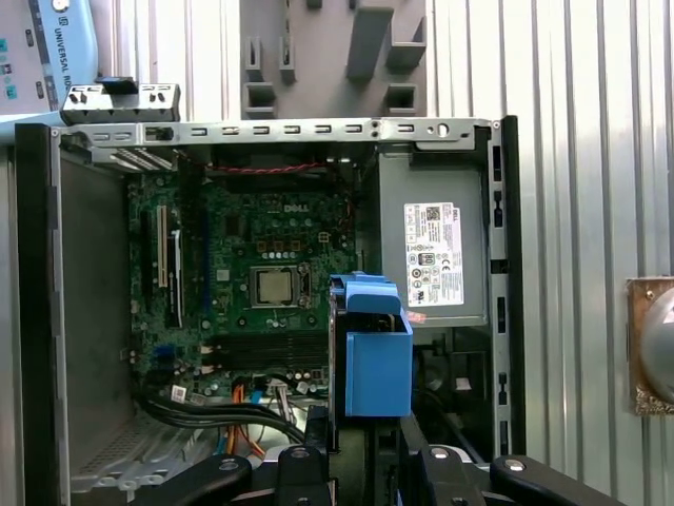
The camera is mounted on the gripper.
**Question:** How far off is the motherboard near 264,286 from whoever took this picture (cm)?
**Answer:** The camera sees the motherboard near 264,286 at a depth of 44.4 centimeters.

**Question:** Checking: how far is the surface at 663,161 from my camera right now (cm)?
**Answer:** In camera coordinates, the surface at 663,161 has a depth of 48.1 centimeters.

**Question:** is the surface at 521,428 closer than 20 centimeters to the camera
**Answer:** No.

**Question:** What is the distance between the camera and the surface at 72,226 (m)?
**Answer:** Relative to the camera, the surface at 72,226 sits at a depth of 0.346 meters.

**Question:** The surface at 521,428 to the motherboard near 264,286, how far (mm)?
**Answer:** The vector from the surface at 521,428 to the motherboard near 264,286 has a length of 272 millimeters.

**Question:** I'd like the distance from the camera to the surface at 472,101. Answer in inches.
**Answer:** The distance between the lens and the surface at 472,101 is 18.7 inches.

